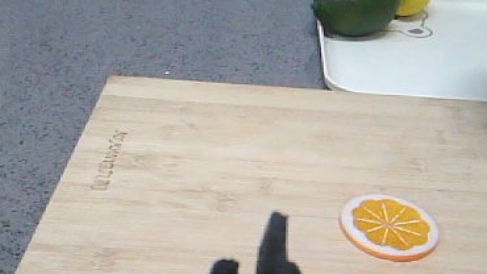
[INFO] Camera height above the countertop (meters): 0.26
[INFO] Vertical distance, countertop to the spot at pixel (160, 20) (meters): 0.00
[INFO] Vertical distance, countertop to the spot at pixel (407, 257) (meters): 0.02
